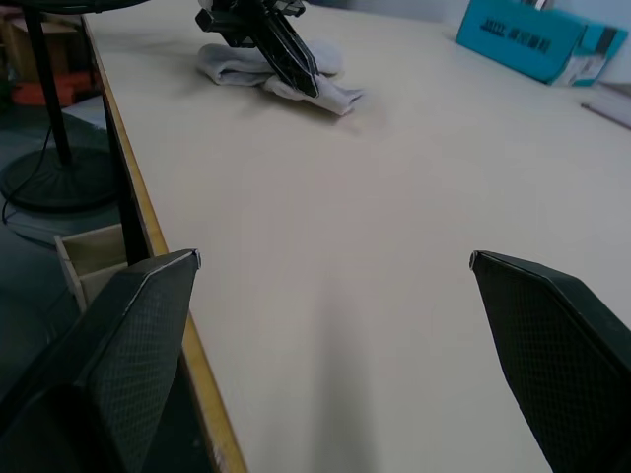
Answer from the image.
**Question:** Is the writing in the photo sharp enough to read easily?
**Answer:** No, the background is blurry and the lettering is hard to make out.

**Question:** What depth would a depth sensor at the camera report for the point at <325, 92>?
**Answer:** about 0.318m

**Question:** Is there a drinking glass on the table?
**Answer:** No, there isn't.

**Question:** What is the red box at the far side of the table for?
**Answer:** The box at the far side of the table is actually blue, and its purpose isn't clear.

